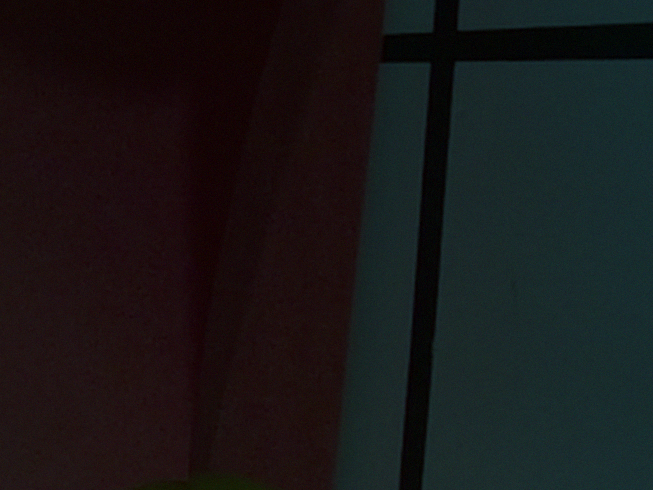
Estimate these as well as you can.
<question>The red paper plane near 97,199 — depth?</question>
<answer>4.8 inches</answer>
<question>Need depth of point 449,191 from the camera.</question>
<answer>5.0 inches</answer>
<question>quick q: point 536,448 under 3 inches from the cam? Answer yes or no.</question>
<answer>No</answer>
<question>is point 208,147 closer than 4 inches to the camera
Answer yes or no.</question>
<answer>No</answer>
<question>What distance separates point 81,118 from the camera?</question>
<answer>4.7 inches</answer>
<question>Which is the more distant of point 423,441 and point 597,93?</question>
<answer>Point 423,441</answer>
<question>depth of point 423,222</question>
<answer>5.1 inches</answer>
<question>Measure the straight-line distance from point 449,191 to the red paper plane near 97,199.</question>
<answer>1.8 inches</answer>
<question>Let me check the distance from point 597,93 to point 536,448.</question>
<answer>1.7 inches</answer>
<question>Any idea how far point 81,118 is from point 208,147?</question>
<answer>0.7 inches</answer>
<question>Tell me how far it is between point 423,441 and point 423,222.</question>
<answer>1.2 inches</answer>
